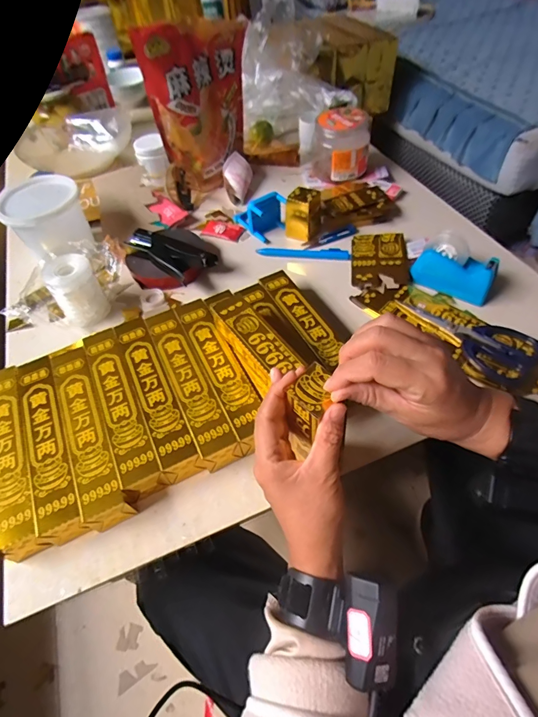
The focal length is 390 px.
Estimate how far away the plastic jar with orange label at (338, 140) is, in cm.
76.5
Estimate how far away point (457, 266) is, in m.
0.550
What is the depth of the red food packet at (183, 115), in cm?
72.1
